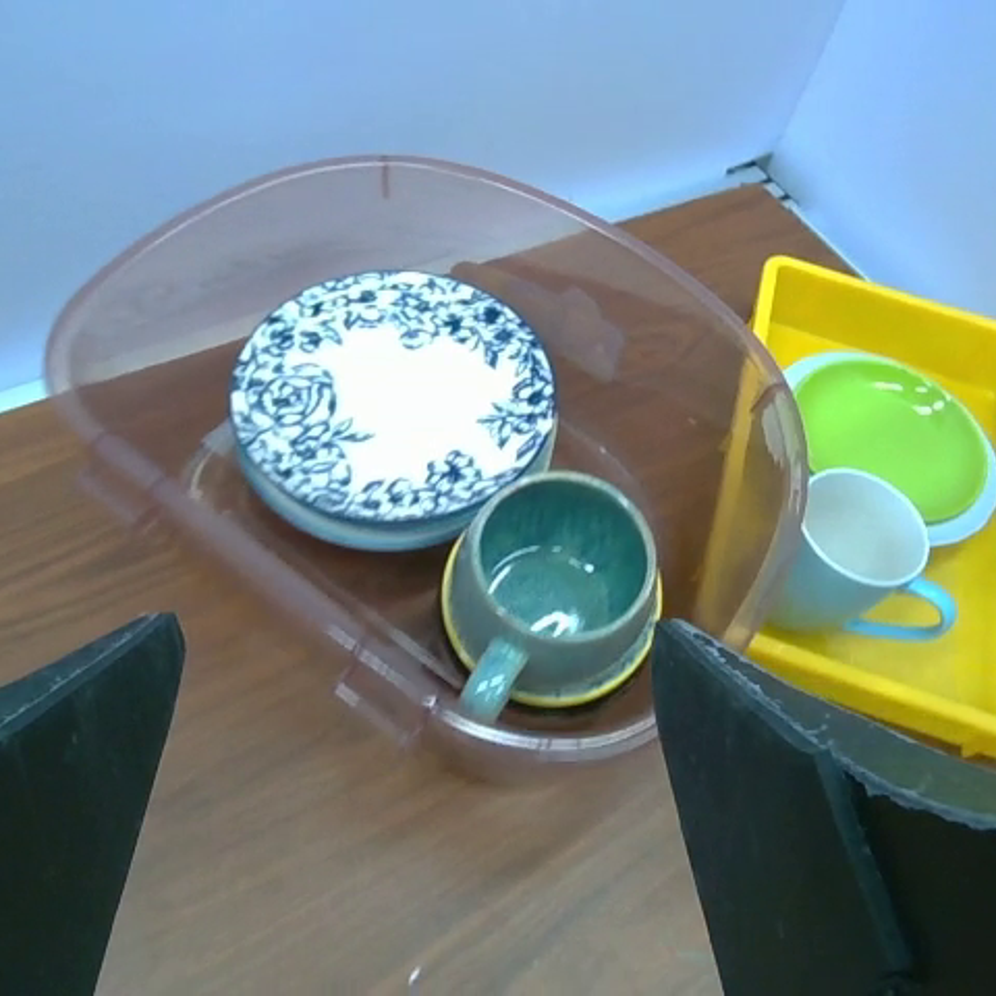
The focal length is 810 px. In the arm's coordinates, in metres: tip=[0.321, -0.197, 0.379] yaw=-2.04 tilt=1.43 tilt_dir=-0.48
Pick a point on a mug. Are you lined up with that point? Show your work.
Mug: pixel (559, 571)
Where the gripper would land if it went straight down: (391, 908)
Error right in the picture ≈ 0.085 m
Error up in the picture ≈ 0.157 m
Picture right, in the arm's axes = (cos(yaw), sin(yaw)) = (cos(-2.04), sin(-2.04)) = (-0.452, -0.892)
Picture up, in the arm's axes = (-sin(yaw), cos(yaw)) = (0.892, -0.452)
Move = error right × picture right + error up × picture up = 0.085 × (-0.452, -0.892) + 0.157 × (0.892, -0.452) = (0.102, -0.147) m
New position = tip + move = (0.321, -0.197) + (0.102, -0.147) = (0.423, -0.344) m
Length of the move = √(0.102² + (-0.147)²) = 0.179 m
Lined up (within 0.02 m)? 0.179 ≥ 0.02, so no
